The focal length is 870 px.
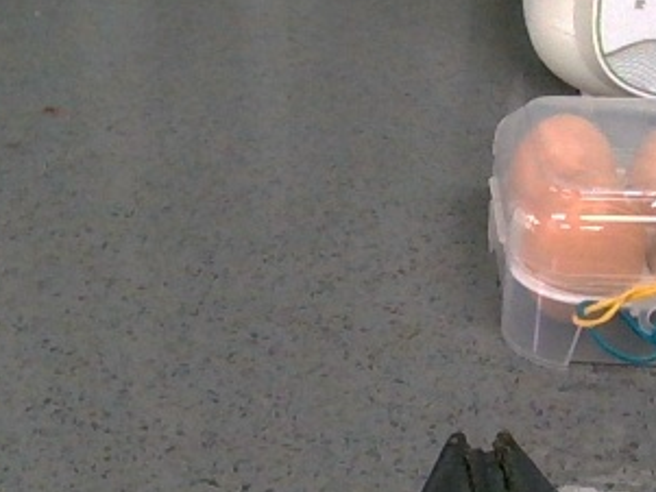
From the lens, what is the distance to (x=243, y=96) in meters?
0.515

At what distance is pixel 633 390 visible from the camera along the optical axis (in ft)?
0.966

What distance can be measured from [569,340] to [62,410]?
0.562 feet

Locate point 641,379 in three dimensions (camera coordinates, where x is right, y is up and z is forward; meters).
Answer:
(0.111, -0.047, 0.299)

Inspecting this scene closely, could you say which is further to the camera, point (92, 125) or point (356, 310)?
point (92, 125)

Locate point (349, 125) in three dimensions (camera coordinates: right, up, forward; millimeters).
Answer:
(13, 66, 481)

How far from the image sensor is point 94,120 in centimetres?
48.1

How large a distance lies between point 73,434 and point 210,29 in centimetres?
40.5

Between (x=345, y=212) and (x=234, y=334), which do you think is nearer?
(x=234, y=334)

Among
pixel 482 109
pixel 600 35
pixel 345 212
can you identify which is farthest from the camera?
pixel 482 109

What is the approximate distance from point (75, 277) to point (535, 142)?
187mm

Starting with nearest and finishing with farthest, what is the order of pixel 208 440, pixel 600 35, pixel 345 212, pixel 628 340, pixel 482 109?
pixel 208 440
pixel 628 340
pixel 345 212
pixel 600 35
pixel 482 109

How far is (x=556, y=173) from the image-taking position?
304 mm

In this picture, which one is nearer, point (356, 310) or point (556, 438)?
point (556, 438)

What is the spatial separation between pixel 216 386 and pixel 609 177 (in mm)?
155

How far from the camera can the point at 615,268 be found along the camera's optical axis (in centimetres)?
28.1

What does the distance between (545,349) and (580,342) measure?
1.2 cm

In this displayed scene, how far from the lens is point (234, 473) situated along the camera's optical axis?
0.261m

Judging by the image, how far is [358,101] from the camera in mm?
512

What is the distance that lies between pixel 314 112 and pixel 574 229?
24.0 centimetres

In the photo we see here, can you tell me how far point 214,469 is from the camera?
0.860ft

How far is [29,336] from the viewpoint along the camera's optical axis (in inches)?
12.51

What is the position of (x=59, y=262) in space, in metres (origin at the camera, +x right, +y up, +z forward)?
(-0.108, -0.007, 0.361)
